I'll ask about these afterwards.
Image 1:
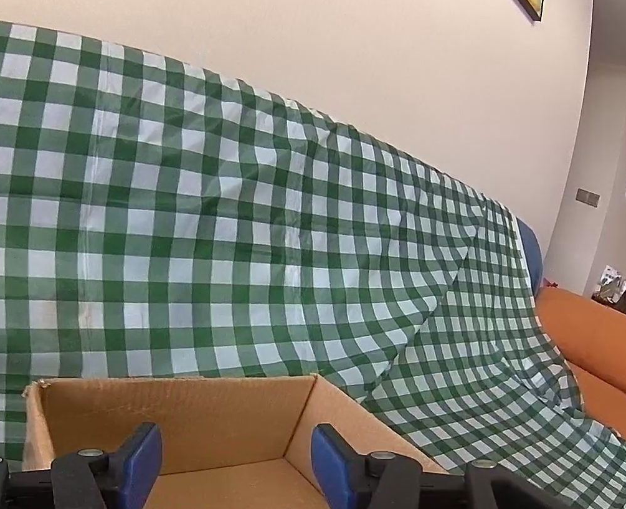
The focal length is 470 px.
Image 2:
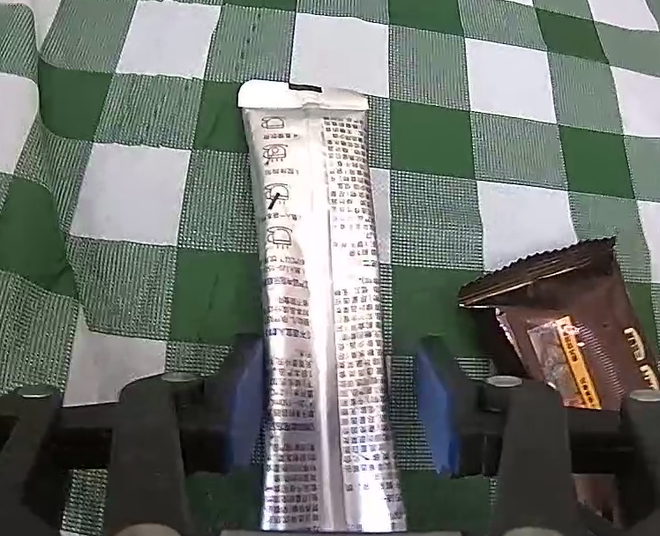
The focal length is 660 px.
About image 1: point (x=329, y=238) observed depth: 776 millimetres
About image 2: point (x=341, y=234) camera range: 160 millimetres
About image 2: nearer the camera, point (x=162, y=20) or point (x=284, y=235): point (x=284, y=235)
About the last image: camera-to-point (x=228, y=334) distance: 177 millimetres
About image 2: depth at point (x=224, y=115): 202 millimetres
